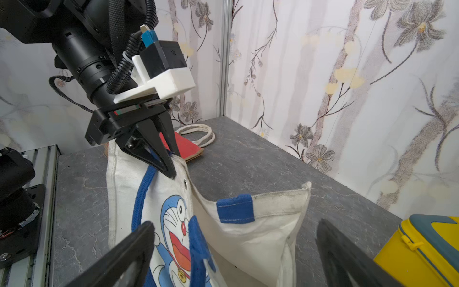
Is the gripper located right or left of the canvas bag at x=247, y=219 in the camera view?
left
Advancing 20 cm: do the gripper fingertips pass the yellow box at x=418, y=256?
yes
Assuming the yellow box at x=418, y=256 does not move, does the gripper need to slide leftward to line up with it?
no
